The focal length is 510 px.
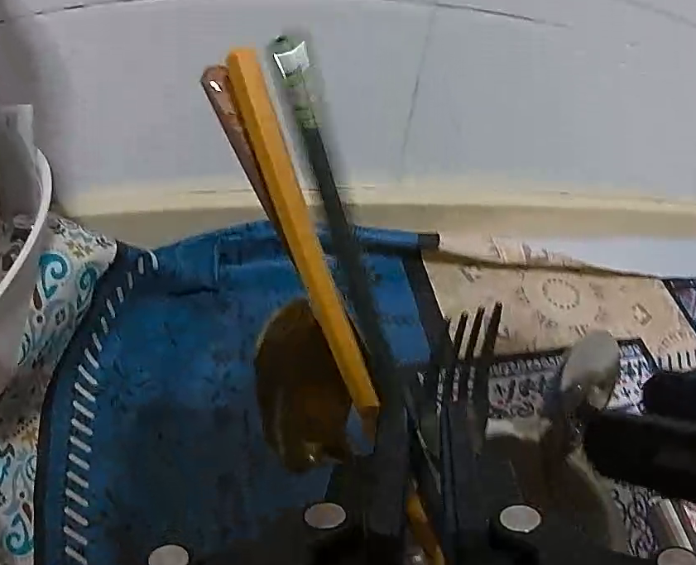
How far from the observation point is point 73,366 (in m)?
0.250

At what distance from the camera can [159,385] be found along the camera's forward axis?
0.880ft

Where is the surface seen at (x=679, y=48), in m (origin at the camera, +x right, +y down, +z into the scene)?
(0.224, -0.168, 0.272)

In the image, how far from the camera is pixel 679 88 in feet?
0.970

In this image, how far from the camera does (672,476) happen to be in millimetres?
88

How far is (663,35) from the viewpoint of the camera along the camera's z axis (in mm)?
265

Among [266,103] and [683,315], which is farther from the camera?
[683,315]

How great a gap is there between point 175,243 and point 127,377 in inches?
3.74

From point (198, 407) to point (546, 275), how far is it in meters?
0.258

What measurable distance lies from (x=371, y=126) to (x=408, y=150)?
0.103 feet

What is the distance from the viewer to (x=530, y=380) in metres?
0.291

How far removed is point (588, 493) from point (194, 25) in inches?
11.16

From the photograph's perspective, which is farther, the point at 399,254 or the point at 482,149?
the point at 399,254

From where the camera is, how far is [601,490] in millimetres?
146

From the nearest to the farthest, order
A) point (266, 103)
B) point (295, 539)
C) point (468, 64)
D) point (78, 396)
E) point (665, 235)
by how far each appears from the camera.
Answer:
point (295, 539), point (266, 103), point (78, 396), point (468, 64), point (665, 235)

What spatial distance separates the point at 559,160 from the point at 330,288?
286 millimetres

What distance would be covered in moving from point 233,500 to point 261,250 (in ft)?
0.532

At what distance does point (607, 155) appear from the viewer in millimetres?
338

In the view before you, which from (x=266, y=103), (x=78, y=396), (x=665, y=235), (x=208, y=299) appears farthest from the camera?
(x=665, y=235)

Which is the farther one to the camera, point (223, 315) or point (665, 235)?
point (665, 235)

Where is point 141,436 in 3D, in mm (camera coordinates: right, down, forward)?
(-112, 80, 246)

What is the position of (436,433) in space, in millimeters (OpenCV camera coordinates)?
(19, 33, 108)

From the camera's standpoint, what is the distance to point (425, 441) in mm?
108
